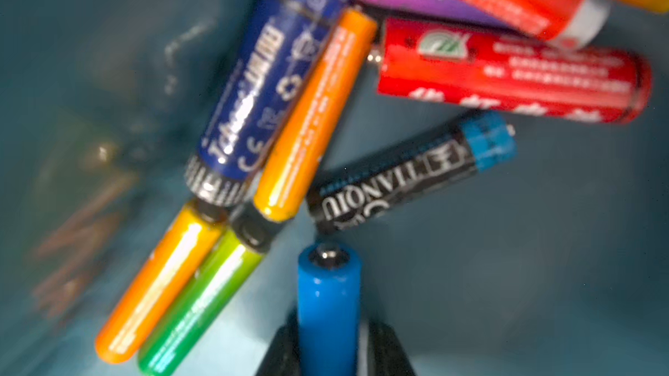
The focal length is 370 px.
**Question:** Say how far the slim green battery @ (225, 269) is from the blue battery @ (303, 1). Give it in centimeters. Roughly is fine. Say it as you would aloud.
**Answer:** Six centimetres.

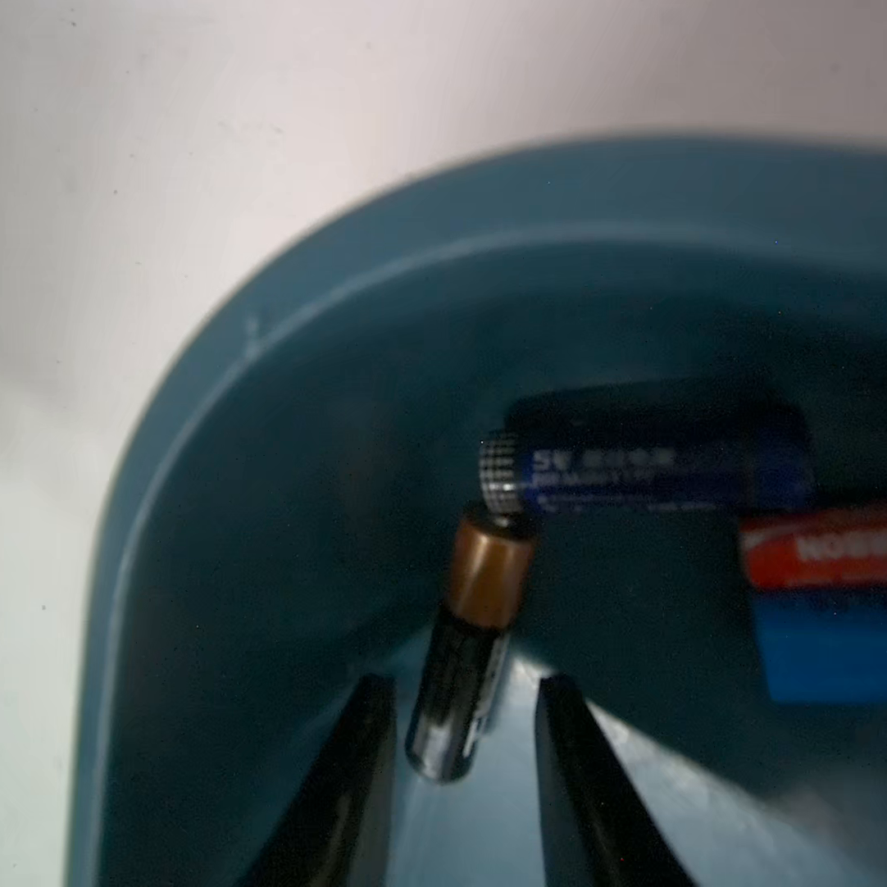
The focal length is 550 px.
**Question:** Say how far the black-and-copper battery @ (496, 540) is from the blue battery @ (737, 461). Give it in centimeters. Roughly is fine. Say it as you would aloud.
**Answer:** Four centimetres.

